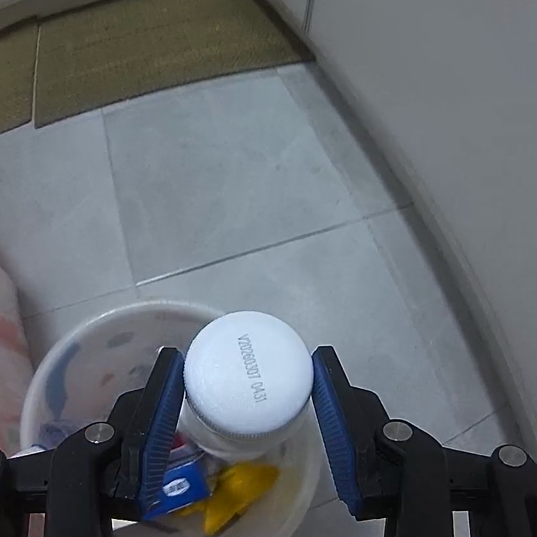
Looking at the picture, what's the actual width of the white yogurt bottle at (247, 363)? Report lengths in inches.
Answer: ~1.4 inches
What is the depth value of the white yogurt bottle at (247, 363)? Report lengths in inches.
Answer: ~4.3 inches
